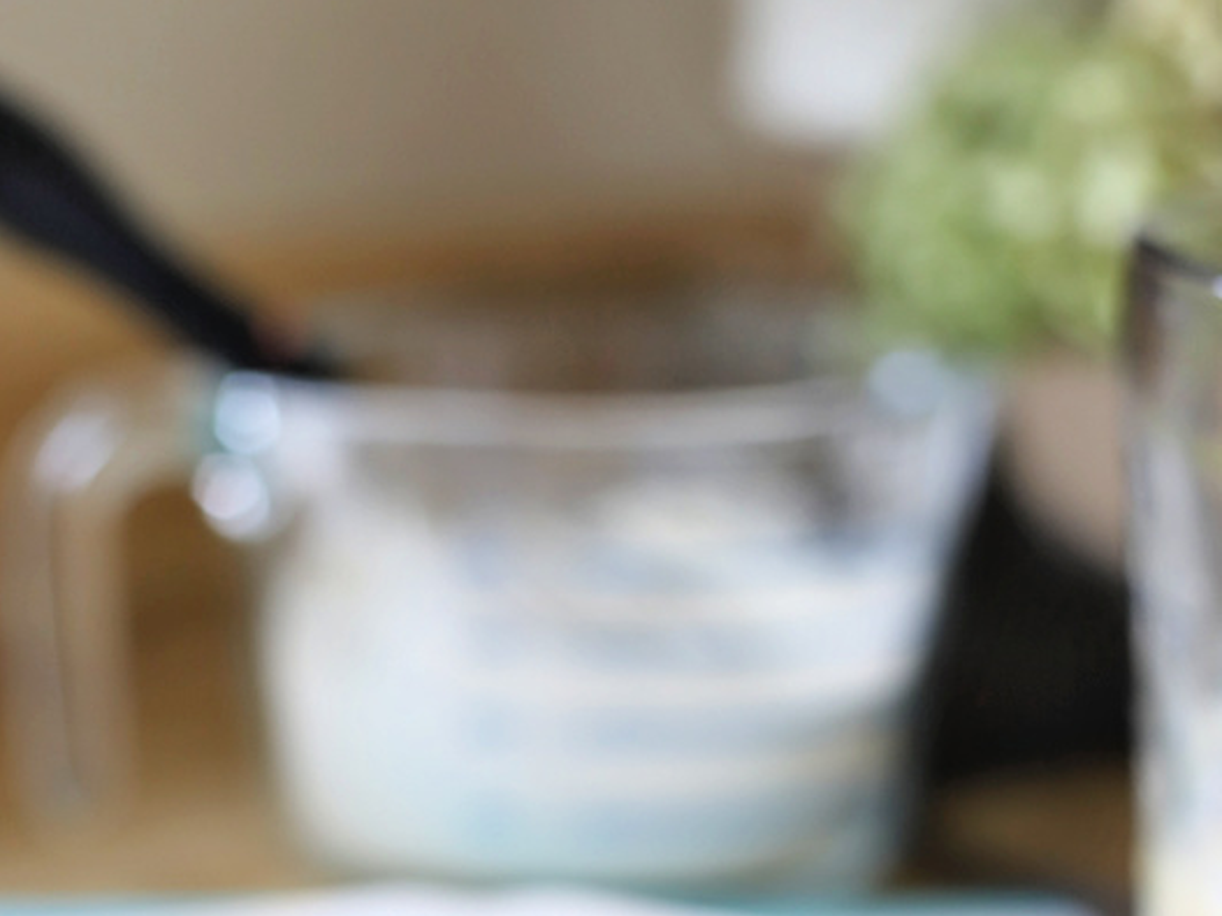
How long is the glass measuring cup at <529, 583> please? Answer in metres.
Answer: approximately 0.156 metres
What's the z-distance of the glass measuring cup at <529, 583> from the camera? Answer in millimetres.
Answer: approximately 556 millimetres
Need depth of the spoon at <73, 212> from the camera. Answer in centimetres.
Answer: approximately 55.9 centimetres
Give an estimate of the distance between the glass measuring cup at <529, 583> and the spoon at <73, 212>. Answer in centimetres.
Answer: approximately 9.7 centimetres
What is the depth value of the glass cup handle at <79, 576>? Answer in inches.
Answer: approximately 24.0 inches
